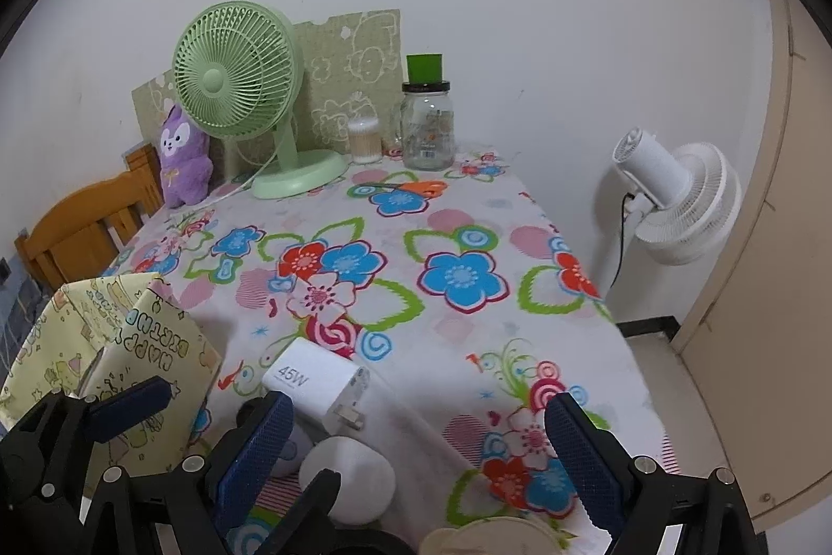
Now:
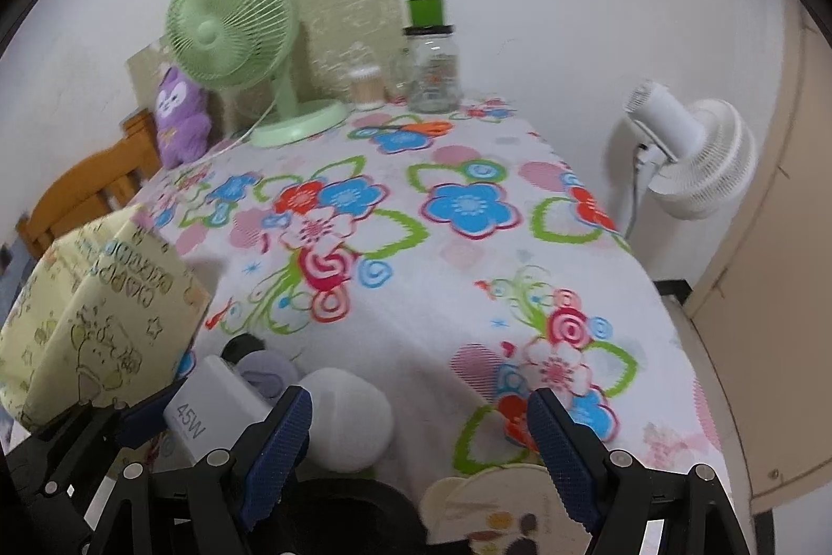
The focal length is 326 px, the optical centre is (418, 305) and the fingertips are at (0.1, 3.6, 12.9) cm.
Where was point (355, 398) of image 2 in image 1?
[360, 461]
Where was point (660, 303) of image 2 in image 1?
[635, 366]
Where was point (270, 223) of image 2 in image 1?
[276, 285]
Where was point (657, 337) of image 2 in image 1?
[629, 401]
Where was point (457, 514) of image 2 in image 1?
out of view
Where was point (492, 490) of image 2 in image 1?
[478, 538]
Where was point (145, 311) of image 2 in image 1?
[165, 375]
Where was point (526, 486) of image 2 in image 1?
[507, 535]
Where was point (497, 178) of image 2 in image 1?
[489, 246]
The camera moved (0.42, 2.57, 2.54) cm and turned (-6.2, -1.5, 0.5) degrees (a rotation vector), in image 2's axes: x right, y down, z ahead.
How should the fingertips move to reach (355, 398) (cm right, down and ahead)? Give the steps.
In image 1: (360, 461)
Lens distortion: too large to triangulate
Estimated depth ≈ 14.5 cm
Right of the camera ≈ -2.9 cm
Down from the camera ≈ 4.3 cm
From the fingertips = (right, down, depth) - fingertips = (-2.9, 4.3, 14.5) - (0.1, 3.6, 12.9) = (-3.0, 0.7, 1.6) cm
Would the fingertips close on that exact spot? maybe
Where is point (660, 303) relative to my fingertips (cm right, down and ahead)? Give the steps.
In image 1: (635, 366)
Lens distortion: too large to triangulate
Estimated depth ≈ 18.2 cm
Right of the camera ≈ 17.0 cm
Down from the camera ≈ -0.1 cm
From the fingertips = (right, down, depth) - fingertips = (17.0, -0.1, 18.2) - (0.1, 3.6, 12.9) = (16.9, -3.7, 5.3) cm
Would the fingertips close on that exact spot? no
